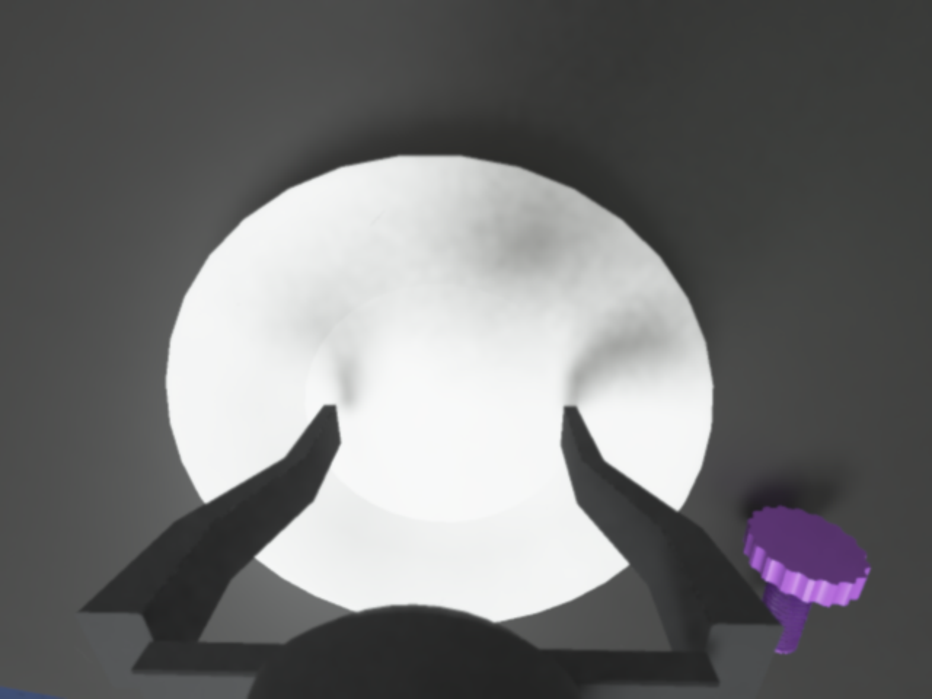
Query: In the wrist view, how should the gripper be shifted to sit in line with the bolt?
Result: right: 12.9 cm, down: 4.9 cm
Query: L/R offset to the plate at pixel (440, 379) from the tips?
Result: left: 0.4 cm
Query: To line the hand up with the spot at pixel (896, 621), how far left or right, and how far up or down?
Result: right: 21.4 cm, down: 11.9 cm
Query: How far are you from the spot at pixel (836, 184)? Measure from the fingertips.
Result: 14.6 cm
